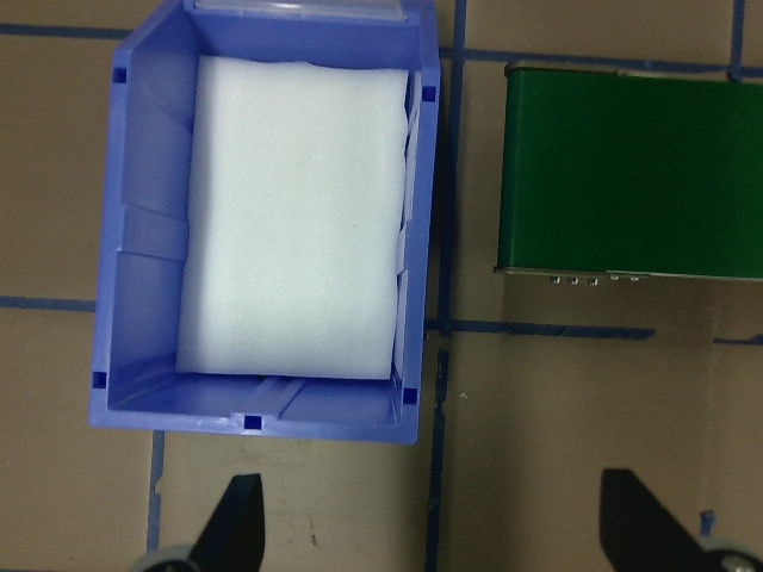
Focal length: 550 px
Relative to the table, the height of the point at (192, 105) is 3.8 cm.
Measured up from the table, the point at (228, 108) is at 3.2 cm.
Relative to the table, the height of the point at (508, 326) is 0.0 cm.
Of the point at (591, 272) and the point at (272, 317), the point at (272, 317) is lower.
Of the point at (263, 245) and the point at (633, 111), the point at (633, 111) is higher.
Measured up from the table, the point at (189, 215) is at 3.4 cm.
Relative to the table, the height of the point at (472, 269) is 0.0 cm.
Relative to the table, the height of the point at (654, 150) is 7.0 cm.
